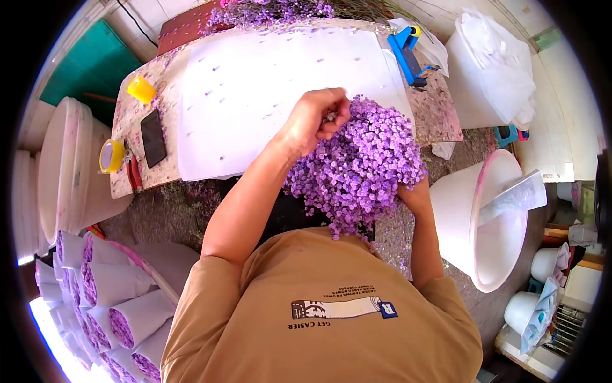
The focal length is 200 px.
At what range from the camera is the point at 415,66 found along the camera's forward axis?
0.46 m

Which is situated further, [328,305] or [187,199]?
[187,199]

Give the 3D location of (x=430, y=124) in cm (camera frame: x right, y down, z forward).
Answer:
(36.5, -22.9, 49.7)

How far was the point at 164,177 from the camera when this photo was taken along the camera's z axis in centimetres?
40.9

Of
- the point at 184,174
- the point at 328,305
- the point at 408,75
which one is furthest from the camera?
the point at 408,75

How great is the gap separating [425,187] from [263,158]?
307 millimetres

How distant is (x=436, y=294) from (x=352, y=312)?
8.15 inches

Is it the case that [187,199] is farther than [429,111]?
Yes

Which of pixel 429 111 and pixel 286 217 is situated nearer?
pixel 286 217

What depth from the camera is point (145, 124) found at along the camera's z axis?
1.23 meters

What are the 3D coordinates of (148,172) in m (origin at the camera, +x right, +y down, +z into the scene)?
(-0.460, -0.073, 0.401)

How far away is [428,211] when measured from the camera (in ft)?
1.20

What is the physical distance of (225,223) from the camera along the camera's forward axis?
0.28 metres

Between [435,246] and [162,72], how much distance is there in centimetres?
93.1

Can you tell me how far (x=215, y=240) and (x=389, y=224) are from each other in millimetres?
1075

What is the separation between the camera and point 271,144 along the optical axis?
26.4 centimetres

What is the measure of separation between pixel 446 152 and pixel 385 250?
841 mm

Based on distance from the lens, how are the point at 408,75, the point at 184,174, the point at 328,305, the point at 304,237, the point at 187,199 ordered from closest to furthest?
the point at 328,305 < the point at 304,237 < the point at 184,174 < the point at 408,75 < the point at 187,199

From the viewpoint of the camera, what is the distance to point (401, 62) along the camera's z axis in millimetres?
469

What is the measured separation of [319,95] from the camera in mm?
229

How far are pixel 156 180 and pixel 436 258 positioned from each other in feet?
2.40

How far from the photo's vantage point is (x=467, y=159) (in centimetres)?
128.2

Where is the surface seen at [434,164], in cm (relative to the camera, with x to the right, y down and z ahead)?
(88.3, -25.3, 120.9)
